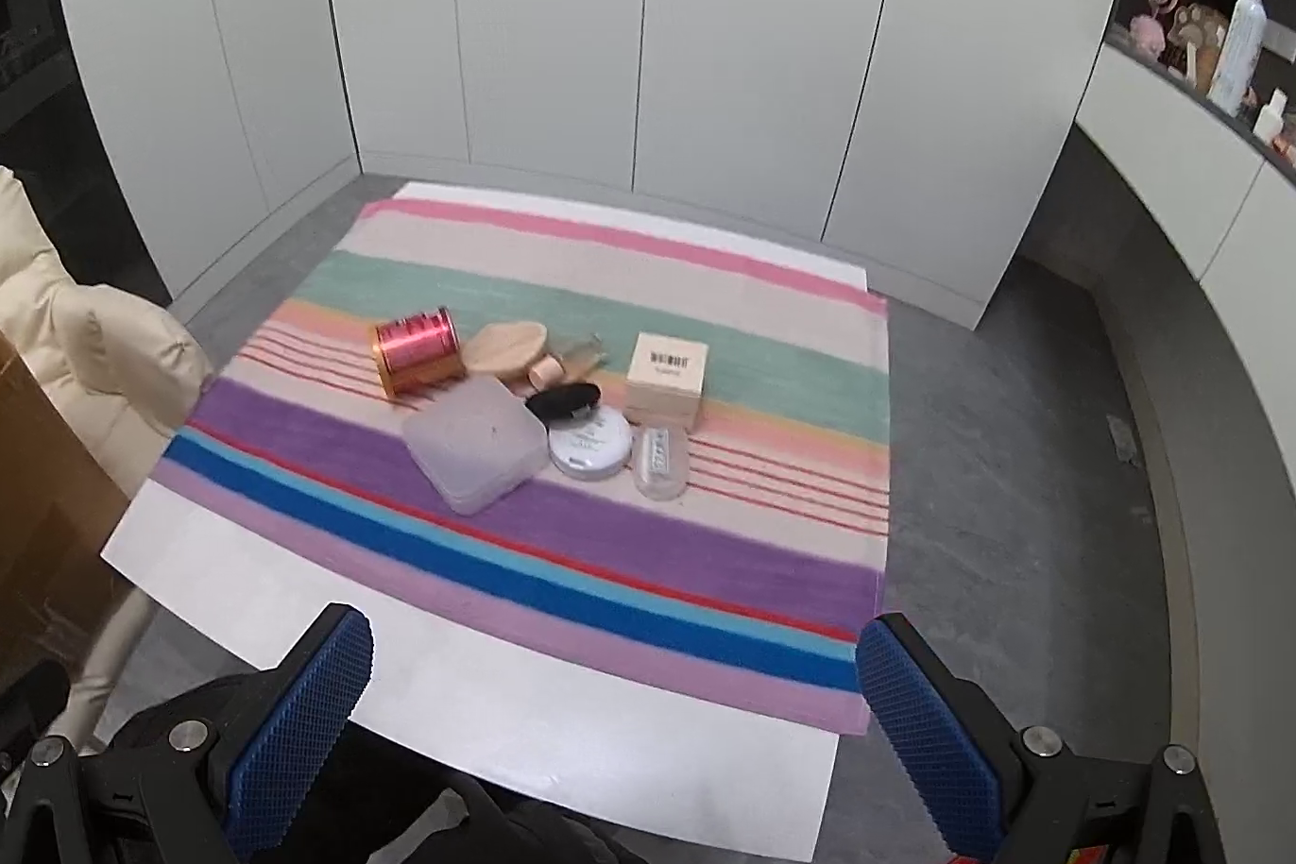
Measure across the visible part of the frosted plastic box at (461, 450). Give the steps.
Real size ≈ 8.2 cm
Edges: (424, 475), (527, 409)
Size in pixels = sqrt((527 - 424)^2 + (475 - 409)^2) = 122 px
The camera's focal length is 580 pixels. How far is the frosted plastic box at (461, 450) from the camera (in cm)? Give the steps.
Distance from the camera = focal length * real size / size in pixels = 580 * 8.2 / 122 = 39.0 cm
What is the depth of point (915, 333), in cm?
119.4
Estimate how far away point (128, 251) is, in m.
0.915
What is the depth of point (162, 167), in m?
0.910
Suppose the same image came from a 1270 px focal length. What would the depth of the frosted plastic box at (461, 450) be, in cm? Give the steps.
Distance from the camera = focal length * real size / size in pixels = 1270 * 8.2 / 122 = 85.4 cm
